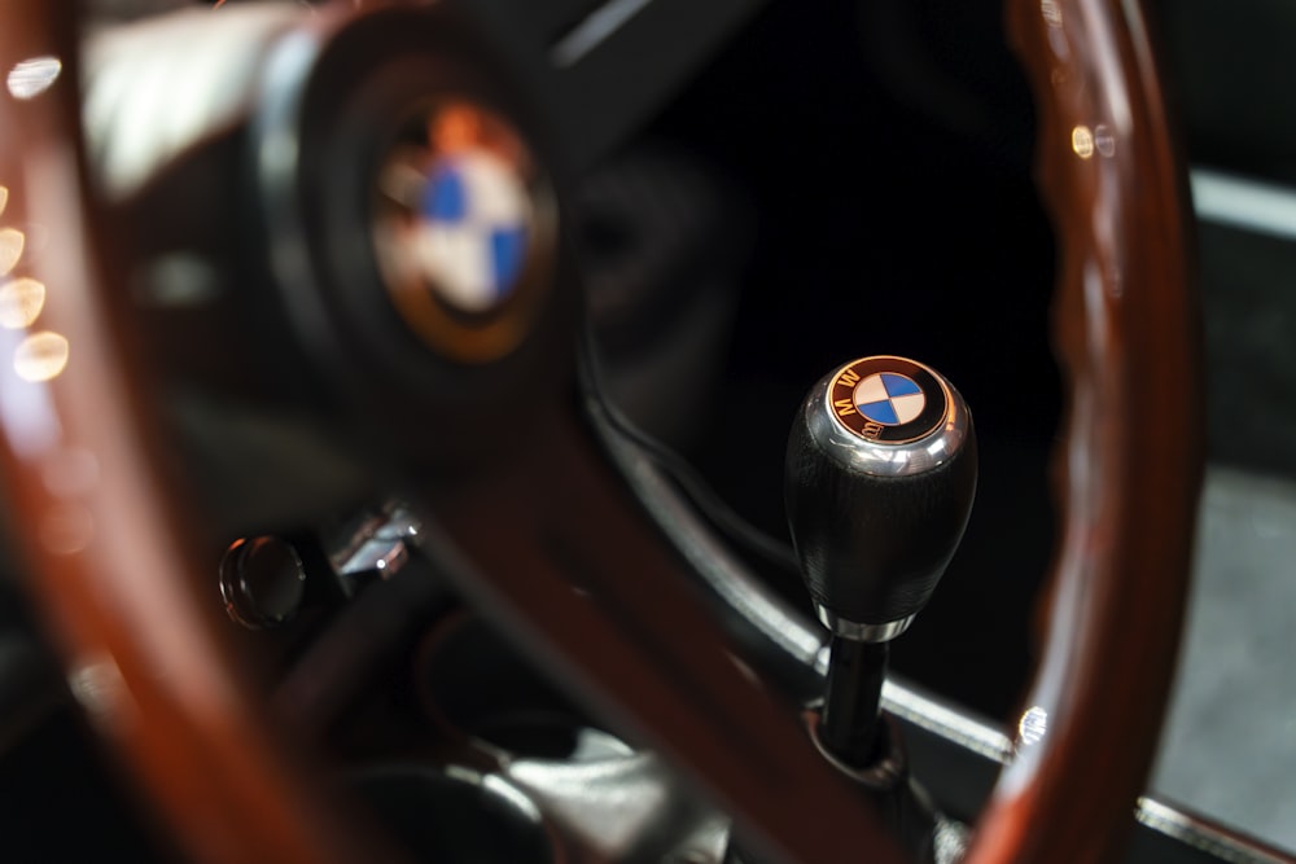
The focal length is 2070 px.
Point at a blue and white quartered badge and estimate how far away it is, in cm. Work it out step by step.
Pixel: (472, 229)
Endpoints: (471, 311), (472, 148)
Span in the image = sqrt((472 - 471)^2 + (311 - 148)^2) = 163 px
True span ≈ 3.6 cm
Distance from the camera = focal length * true span / span in the image = 2070 * 3.6 / 163 = 45.7 cm
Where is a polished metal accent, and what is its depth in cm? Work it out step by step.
Pixel: (888, 454)
Endpoints: (809, 430), (966, 439)
Span in the image = sqrt((966 - 809)^2 + (439 - 430)^2) = 157 px
True span ≈ 4.1 cm
Distance from the camera = focal length * true span / span in the image = 2070 * 4.1 / 157 = 54.1 cm
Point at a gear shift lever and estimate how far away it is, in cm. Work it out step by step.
Pixel: (875, 520)
Endpoints: (844, 761), (894, 360)
Span in the image = sqrt((894 - 844)^2 + (761 - 360)^2) = 404 px
True span ≈ 10.7 cm
Distance from the camera = focal length * true span / span in the image = 2070 * 10.7 / 404 = 54.8 cm
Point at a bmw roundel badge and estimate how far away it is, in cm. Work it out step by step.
Pixel: (888, 399)
Endpoints: (828, 391), (946, 407)
Span in the image = sqrt((946 - 828)^2 + (407 - 391)^2) = 119 px
True span ≈ 3.1 cm
Distance from the camera = focal length * true span / span in the image = 2070 * 3.1 / 119 = 53.9 cm
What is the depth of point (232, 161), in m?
0.444
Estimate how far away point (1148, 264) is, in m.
0.535
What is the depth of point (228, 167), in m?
0.443
